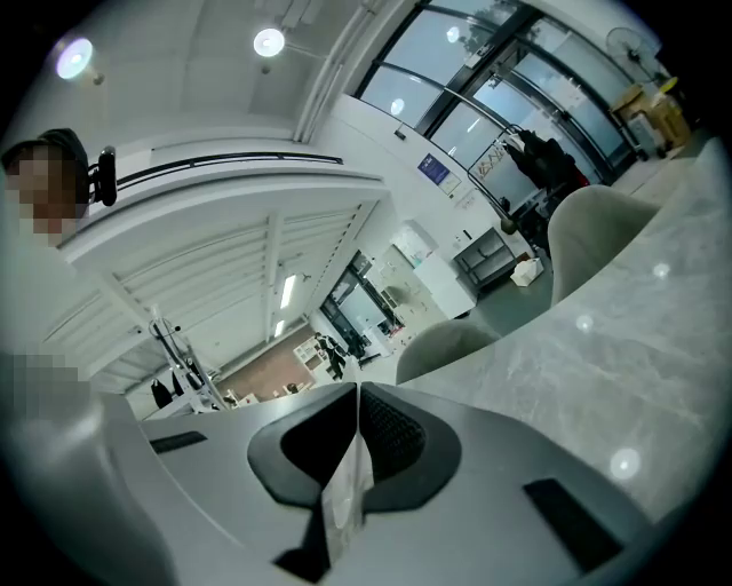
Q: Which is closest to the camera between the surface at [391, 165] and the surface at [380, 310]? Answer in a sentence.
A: The surface at [391, 165] is nearer.
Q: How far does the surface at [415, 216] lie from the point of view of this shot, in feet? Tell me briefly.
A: 8.8 feet or so.
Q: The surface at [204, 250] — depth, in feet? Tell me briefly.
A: Estimated at 5.0 feet.
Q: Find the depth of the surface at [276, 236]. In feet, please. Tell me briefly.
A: Around 6.6 feet.
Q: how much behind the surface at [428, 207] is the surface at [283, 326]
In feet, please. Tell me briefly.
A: About 7.8 feet.
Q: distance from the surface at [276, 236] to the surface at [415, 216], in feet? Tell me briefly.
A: Close to 7.2 feet.
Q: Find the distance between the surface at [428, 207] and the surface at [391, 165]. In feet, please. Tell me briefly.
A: Looks like 3.3 feet.
